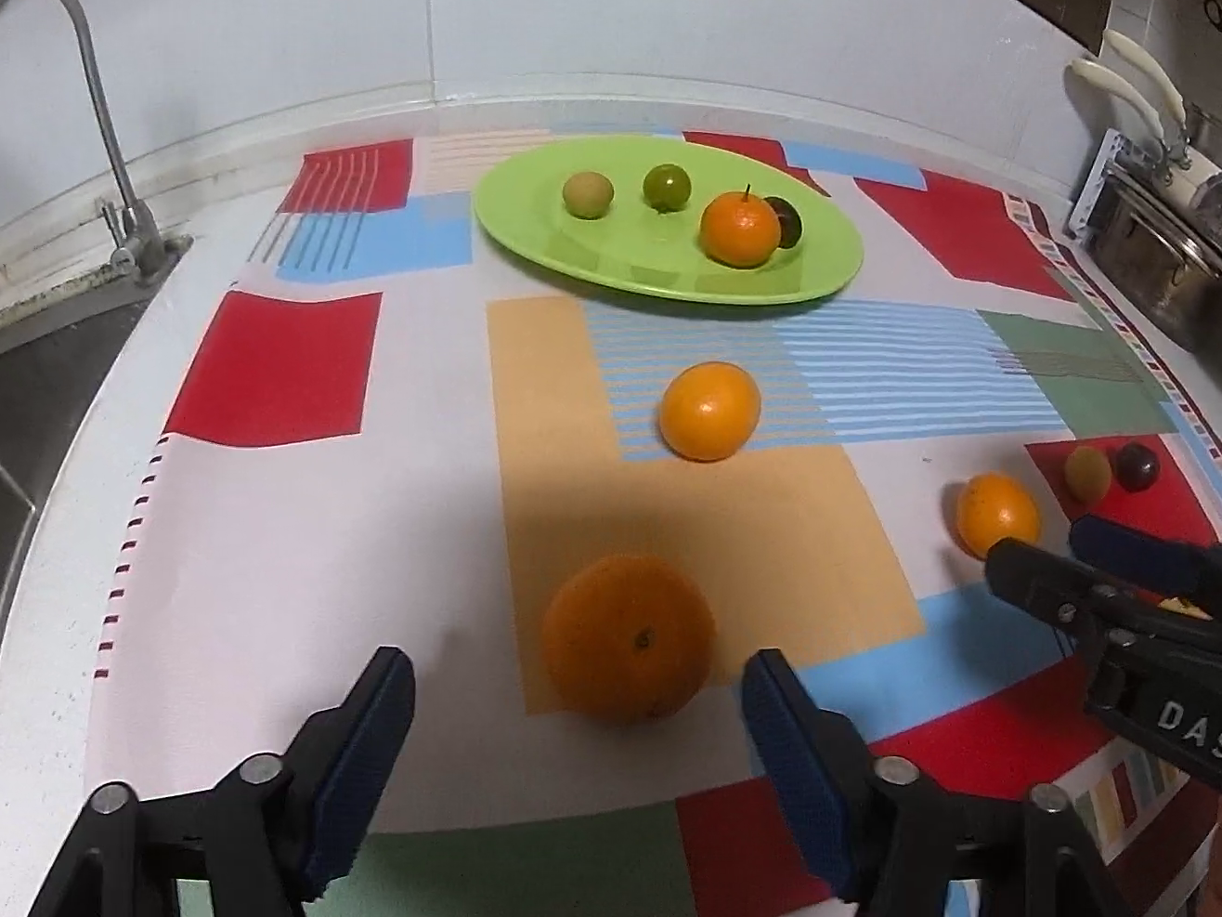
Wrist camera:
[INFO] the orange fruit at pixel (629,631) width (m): 0.04
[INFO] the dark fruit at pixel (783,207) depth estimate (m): 0.26
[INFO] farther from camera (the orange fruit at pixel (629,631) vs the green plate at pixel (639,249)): green plate
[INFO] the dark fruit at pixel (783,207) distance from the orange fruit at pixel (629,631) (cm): 26
